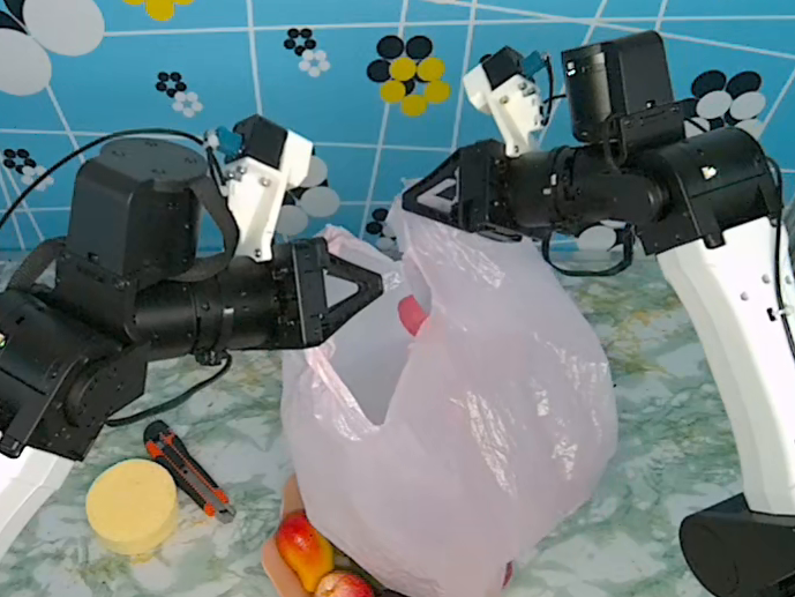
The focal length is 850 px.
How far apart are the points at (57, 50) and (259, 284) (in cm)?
65.9
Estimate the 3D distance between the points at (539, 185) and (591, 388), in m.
0.23
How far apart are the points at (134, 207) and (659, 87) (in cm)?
36.3
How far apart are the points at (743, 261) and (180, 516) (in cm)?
66.5
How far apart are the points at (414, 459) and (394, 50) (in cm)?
60.7
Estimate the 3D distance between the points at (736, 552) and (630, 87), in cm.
31.3
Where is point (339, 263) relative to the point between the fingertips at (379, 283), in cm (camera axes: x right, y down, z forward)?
-2.8, -1.1, -3.2
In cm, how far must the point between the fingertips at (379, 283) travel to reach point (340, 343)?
5.5
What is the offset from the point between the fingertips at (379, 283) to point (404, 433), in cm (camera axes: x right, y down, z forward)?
1.9, 10.6, 0.7
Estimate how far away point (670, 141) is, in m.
0.57
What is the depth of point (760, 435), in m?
0.53
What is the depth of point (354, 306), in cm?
57.6
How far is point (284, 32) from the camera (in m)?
1.01
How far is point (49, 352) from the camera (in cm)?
41.1
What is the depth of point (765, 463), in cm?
52.9
